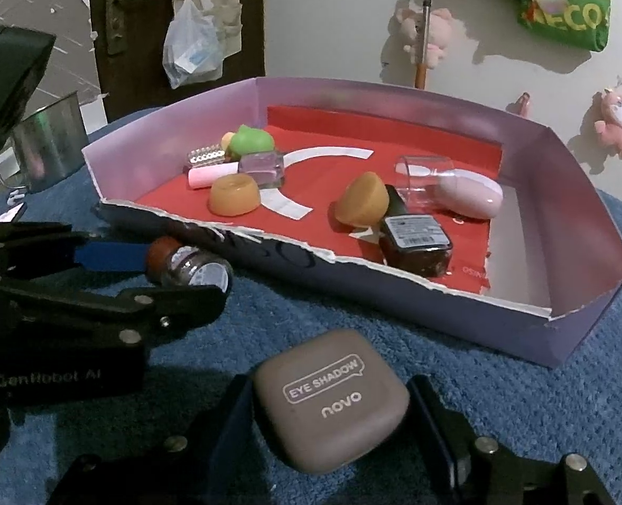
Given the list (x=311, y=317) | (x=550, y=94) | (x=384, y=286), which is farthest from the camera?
(x=550, y=94)

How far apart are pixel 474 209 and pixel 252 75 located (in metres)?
1.318

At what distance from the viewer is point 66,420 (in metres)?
0.104

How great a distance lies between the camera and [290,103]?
33.6 cm

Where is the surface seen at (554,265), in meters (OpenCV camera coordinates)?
(0.150, 0.003, 0.160)

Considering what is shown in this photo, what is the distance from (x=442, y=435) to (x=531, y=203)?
0.246 meters

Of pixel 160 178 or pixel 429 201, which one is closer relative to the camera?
pixel 429 201

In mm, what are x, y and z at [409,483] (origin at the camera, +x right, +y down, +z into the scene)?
(34, 79, 88)

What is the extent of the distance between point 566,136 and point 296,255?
4.255 ft

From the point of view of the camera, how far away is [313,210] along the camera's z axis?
223mm

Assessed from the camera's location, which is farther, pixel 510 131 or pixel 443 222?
pixel 510 131

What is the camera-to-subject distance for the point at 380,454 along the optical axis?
9.8 centimetres

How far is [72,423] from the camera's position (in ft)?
0.338

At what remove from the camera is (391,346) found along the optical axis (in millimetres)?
134

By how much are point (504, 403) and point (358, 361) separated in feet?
0.226

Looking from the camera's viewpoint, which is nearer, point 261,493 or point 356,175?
point 261,493

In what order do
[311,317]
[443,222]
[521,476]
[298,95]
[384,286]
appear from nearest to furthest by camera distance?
[521,476], [384,286], [311,317], [443,222], [298,95]

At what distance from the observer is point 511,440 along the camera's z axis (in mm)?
94

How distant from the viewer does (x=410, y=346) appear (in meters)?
0.134

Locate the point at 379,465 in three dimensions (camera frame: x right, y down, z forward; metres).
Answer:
(0.024, 0.074, 0.095)

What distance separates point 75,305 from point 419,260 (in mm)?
150

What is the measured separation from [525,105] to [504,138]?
94.5 centimetres

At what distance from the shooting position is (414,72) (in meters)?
1.054
